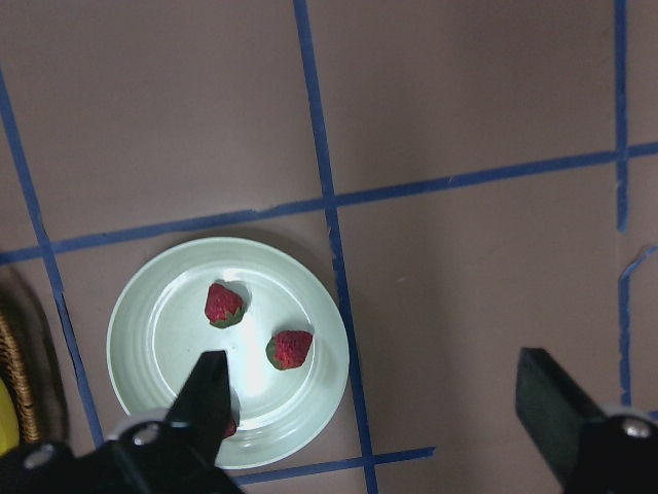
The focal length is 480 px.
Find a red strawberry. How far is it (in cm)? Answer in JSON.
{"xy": [286, 350], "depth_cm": 38.4}
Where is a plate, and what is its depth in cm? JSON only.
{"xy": [158, 333], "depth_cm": 40.5}
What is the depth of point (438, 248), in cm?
40.0
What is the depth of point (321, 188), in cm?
38.8
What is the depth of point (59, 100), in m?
0.371
